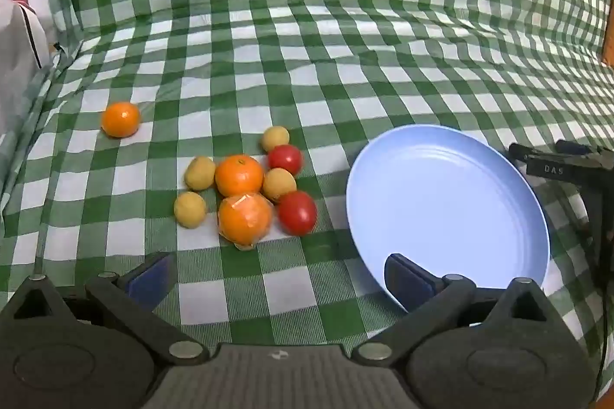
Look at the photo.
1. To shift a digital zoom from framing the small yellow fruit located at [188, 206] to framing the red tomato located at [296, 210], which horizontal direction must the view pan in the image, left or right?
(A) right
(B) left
(A) right
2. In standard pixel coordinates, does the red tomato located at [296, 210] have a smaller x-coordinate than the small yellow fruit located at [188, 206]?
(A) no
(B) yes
(A) no
